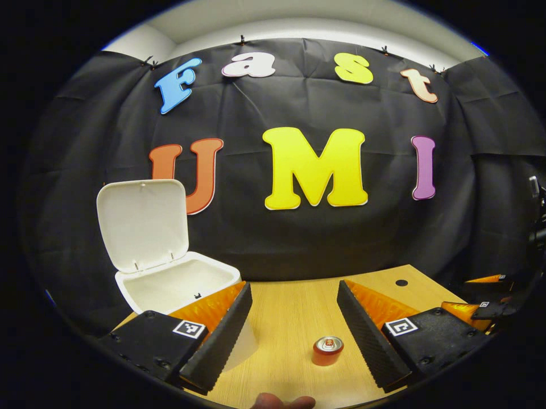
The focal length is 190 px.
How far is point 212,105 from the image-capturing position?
56.6 cm

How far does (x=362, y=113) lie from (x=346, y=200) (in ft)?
1.23

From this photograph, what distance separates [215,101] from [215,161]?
0.911 feet

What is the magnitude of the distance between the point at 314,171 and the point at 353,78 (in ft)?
1.65

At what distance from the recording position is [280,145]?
559 millimetres

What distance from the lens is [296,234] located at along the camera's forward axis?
0.59 meters

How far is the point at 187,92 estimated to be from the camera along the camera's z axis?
1.830ft

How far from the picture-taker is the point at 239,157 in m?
0.57

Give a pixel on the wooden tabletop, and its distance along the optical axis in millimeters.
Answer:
(298, 318), 437 millimeters

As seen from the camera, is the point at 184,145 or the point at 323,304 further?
the point at 184,145

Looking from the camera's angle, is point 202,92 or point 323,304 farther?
point 202,92

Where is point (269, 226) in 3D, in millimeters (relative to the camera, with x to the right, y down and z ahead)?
(-13, 83, 588)

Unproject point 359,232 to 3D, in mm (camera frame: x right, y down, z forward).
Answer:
(296, 109, 573)

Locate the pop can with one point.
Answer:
[327,350]

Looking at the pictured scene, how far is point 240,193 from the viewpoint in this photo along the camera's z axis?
1.906ft

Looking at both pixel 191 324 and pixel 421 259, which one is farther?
pixel 421 259

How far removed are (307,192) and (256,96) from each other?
17.41 inches

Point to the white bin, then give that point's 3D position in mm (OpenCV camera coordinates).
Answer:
[176,284], at (-207, 183, 307)

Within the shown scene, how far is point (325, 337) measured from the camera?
283mm

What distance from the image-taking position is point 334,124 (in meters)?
0.54
